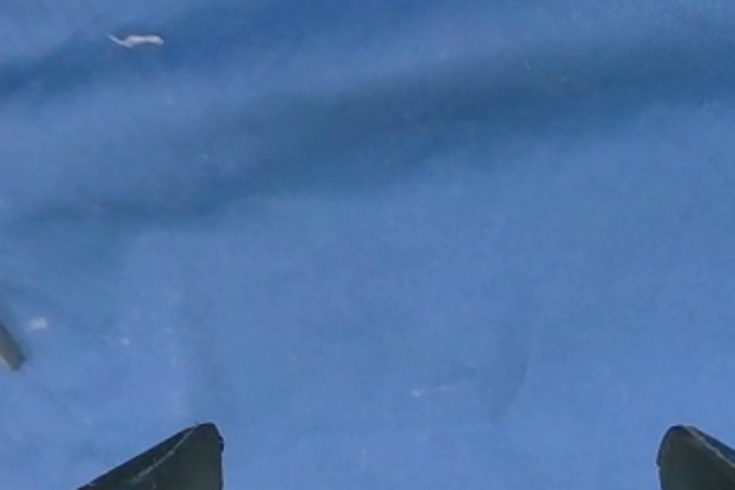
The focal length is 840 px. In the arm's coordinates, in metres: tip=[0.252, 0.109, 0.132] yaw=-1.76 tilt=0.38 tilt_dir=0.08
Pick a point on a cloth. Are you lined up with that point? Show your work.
Cloth: at (437, 158)
Spot straight below the gripper: (484, 213)
Error right in the image ≈ -0.013 m
Error up in the image ≈ 0.017 m
Image right, in the arm's axes = (cos(yaw), sin(yaw)) = (cos(-1.76), sin(-1.76)) = (-0.188, -0.982)
Image up, in the arm's axes = (-sin(yaw), cos(yaw)) = (0.982, -0.188)
Move = error right × image right + error up × image up = -0.013 × (-0.188, -0.982) + 0.017 × (0.982, -0.188) = (0.019, 0.010) m
Goal = tip + move = (0.252, 0.109) + (0.019, 0.010) = (0.271, 0.119) m
Distance to move = √(0.019² + 0.010²) = 0.021 m
Lined up (within 0.02 m)? 0.021 ≥ 0.02, so no
